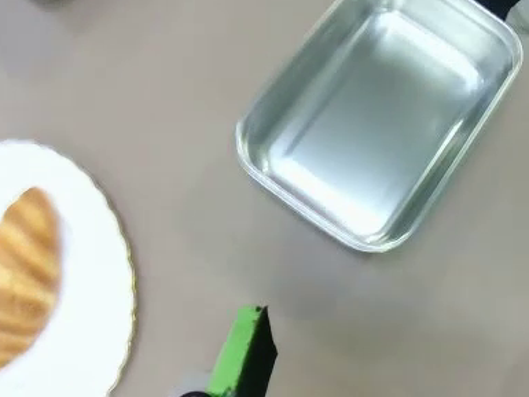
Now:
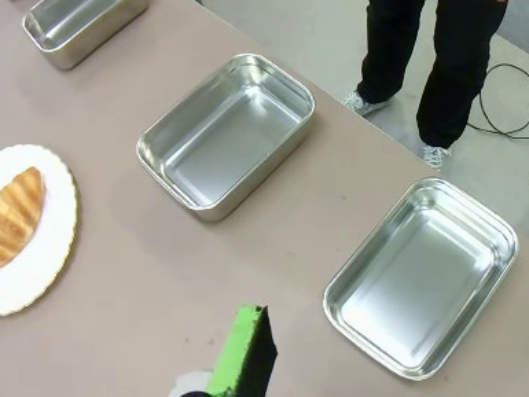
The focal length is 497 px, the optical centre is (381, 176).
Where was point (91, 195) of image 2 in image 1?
[139, 219]
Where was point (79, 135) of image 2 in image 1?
[95, 111]
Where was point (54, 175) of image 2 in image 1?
[70, 194]
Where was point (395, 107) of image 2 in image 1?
hidden
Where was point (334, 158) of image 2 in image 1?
[528, 125]
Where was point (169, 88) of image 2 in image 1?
[242, 17]
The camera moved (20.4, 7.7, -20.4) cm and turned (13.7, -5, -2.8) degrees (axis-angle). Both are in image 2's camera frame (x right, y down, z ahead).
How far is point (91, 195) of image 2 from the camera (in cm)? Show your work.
Match in image 1: (139, 219)
Lens distortion: too large to triangulate
Depth by eye ≈ 52.4 cm
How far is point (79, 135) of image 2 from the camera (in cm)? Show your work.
Match in image 1: (95, 111)
Lens distortion: too large to triangulate
Depth by eye ≈ 55.9 cm
